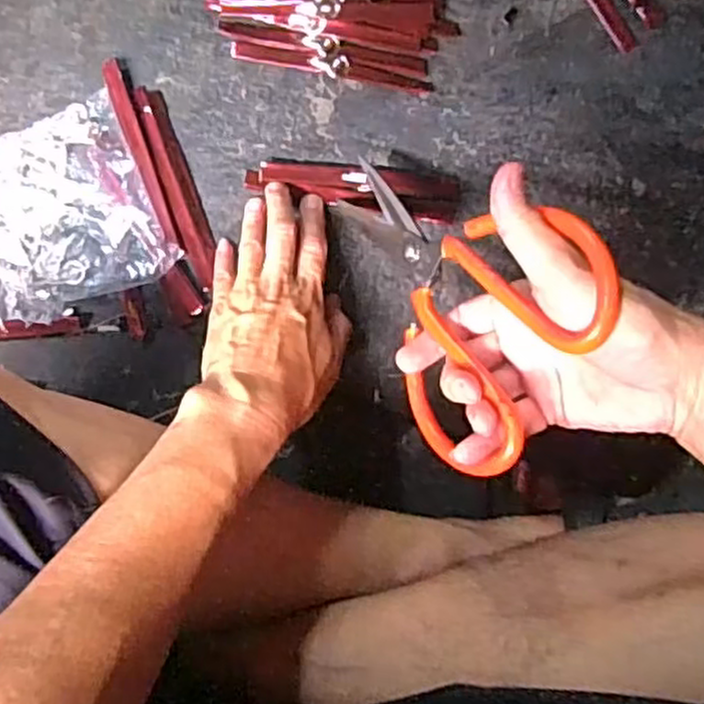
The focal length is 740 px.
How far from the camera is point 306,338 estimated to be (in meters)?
0.442

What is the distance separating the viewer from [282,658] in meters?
0.447

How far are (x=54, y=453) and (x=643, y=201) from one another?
1.370 feet

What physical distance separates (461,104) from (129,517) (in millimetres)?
356

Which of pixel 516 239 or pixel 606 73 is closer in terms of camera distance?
pixel 516 239

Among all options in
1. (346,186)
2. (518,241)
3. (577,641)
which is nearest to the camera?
(518,241)

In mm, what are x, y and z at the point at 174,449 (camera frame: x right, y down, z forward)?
(-91, 48, 371)

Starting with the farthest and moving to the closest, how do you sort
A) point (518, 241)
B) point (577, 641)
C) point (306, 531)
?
point (306, 531) > point (577, 641) > point (518, 241)

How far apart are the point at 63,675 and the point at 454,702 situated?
0.690ft

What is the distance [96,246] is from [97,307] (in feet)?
0.148

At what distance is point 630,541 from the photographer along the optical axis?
0.439m

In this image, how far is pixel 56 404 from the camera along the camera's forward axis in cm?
39.8

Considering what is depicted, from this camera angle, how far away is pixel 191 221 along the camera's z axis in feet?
1.641

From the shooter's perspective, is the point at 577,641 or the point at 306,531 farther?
the point at 306,531

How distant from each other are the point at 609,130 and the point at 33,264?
1.352ft

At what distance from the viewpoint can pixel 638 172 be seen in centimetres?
52.9

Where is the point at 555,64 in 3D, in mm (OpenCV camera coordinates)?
(142, -205, 522)

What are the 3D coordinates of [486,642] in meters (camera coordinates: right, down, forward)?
(0.067, 0.150, 0.424)

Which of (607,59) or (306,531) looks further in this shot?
(607,59)

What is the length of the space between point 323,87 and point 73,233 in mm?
204

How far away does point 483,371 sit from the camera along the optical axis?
40.5cm

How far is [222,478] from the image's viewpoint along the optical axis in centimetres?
36.9

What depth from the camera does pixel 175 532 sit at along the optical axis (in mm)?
346
